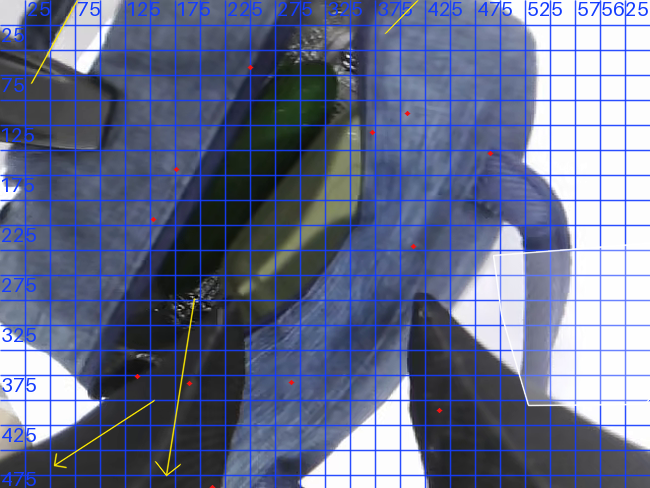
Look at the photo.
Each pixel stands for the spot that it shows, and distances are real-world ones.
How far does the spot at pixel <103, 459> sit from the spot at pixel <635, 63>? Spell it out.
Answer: Three hundred thirty-one millimetres.
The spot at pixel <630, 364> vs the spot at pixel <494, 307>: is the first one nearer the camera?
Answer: Yes.
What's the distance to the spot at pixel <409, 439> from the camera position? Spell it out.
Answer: Three hundred three millimetres.
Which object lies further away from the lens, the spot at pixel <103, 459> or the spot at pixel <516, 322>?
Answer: The spot at pixel <516, 322>.
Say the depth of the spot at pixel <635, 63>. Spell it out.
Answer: Two hundred ninety millimetres.
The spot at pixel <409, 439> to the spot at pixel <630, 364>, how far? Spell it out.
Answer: One hundred twenty-nine millimetres.
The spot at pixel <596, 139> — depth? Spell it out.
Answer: Two hundred ninety millimetres.
